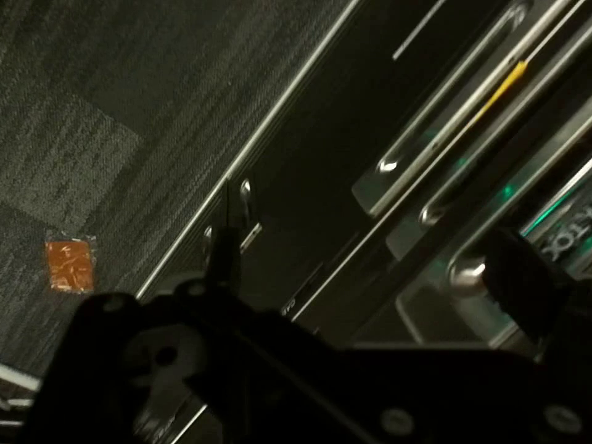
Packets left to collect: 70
Q: Report the depth value at the surface at (x=234, y=58). Give it in cm. Just the number.
A: 93.8
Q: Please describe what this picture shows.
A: A dimly lit, tilted view past the dark parts of a gripper shows a small orange packet on a carpeted floor beside a dark structure with shiny metallic bars.
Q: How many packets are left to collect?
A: 70 packets
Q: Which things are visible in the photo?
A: An orange packet, a carpeted floor, dark gripper parts, a dark panel and shiny metallic bars are visible.
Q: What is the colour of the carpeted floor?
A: Dark grey
Q: Report the point-to-point distance between the surface at (x=35, y=206) and the orange packet seen at (x=69, y=266). Give it in cm. Just the number.
A: 16.6
